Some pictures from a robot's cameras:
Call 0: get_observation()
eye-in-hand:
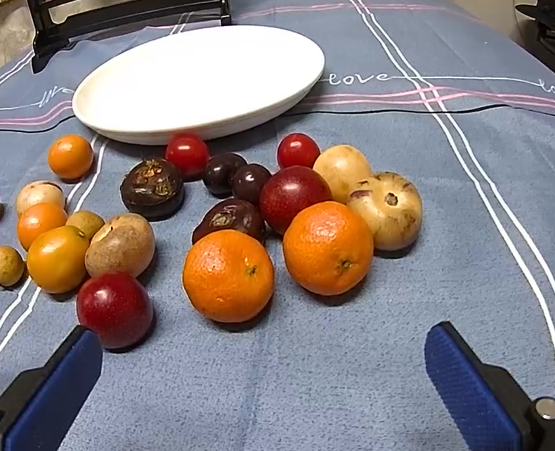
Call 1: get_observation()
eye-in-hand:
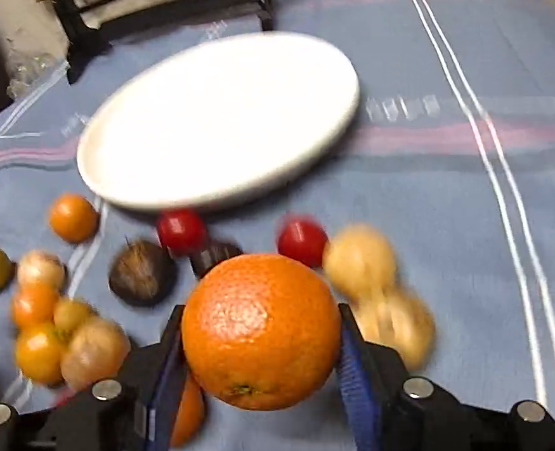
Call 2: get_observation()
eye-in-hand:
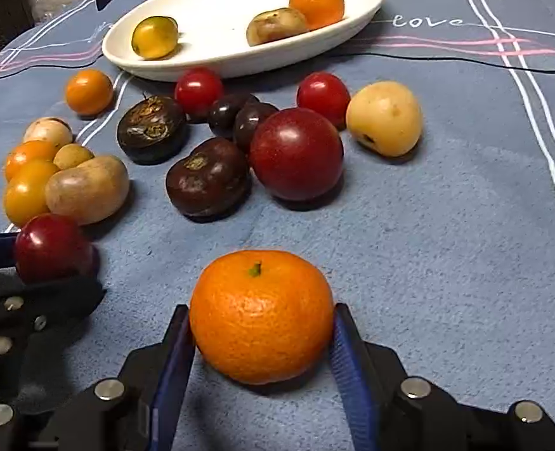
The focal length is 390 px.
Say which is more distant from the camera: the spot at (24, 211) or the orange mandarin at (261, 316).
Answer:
The spot at (24, 211).
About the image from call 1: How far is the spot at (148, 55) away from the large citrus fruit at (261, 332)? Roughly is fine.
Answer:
0.55 m.
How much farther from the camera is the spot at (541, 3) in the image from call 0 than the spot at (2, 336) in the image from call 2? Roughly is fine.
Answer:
0.80 m.
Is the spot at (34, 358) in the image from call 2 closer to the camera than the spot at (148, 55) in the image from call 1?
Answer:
Yep.
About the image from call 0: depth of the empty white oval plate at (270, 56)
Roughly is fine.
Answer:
0.42 m.
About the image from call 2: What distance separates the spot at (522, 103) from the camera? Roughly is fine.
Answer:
0.20 m.
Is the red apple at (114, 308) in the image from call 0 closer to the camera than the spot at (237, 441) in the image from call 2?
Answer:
Nope.
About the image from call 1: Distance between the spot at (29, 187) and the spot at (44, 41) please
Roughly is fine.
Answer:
1.35 m.
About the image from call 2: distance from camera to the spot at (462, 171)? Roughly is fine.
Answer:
0.17 m.
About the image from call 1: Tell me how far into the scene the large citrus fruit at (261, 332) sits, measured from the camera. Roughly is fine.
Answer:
0.09 m.
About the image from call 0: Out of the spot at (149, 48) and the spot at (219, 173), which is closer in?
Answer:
The spot at (219, 173).
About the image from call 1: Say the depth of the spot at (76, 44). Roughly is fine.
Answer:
0.56 m.
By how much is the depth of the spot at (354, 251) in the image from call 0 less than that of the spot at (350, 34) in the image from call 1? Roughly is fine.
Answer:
0.24 m.
